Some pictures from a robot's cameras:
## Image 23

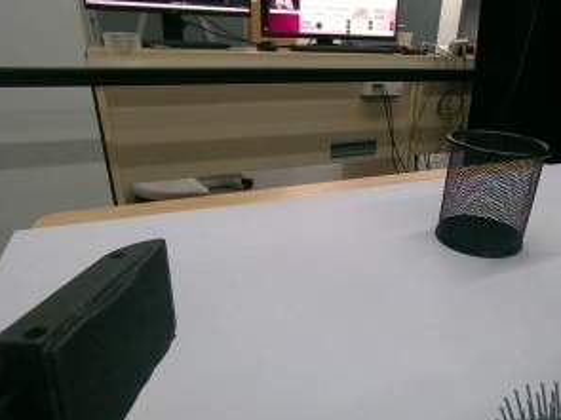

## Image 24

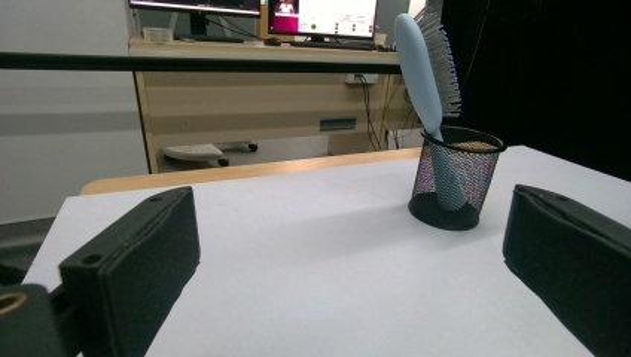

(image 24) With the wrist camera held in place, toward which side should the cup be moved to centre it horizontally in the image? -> left
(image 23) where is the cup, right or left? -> right
